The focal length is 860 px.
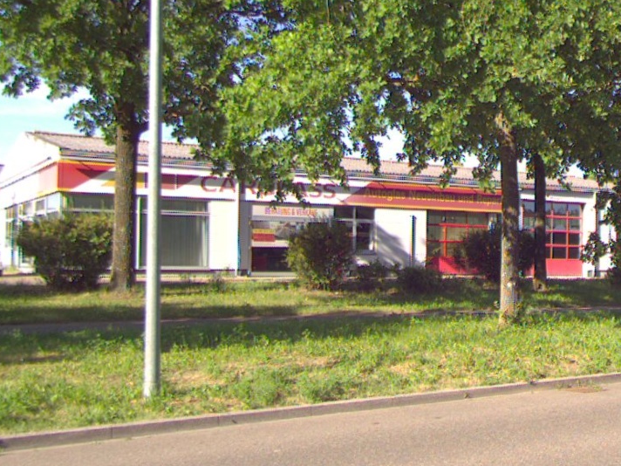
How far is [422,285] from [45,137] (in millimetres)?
15105

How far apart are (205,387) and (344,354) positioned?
2.37 m

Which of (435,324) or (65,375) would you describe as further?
(435,324)

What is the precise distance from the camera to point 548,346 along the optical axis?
38.4 ft

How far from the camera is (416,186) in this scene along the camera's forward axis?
3602 cm

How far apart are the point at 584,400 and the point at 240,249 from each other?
24.3m

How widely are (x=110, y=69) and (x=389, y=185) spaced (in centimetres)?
2095

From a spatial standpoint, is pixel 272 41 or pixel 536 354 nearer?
pixel 536 354

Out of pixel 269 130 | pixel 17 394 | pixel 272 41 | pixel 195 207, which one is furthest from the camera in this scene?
pixel 195 207

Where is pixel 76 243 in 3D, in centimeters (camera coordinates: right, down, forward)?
(-519, 22, 2035)

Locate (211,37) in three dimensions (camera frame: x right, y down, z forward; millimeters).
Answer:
(-1712, -3334, 15751)

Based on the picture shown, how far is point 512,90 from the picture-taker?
11.5 meters

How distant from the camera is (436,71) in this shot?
45.6 ft

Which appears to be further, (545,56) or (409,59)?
(409,59)

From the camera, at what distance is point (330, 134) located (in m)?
12.4

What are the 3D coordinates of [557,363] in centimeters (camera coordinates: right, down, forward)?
(330, 168, 1112)

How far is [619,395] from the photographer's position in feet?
30.2

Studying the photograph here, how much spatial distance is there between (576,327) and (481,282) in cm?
1112

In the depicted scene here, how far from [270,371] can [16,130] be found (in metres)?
30.3

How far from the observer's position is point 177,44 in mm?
15714

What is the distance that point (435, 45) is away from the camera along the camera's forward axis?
451 inches

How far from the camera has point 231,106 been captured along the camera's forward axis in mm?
14291

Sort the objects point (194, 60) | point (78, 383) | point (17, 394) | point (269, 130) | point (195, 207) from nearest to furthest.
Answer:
point (17, 394)
point (78, 383)
point (269, 130)
point (194, 60)
point (195, 207)
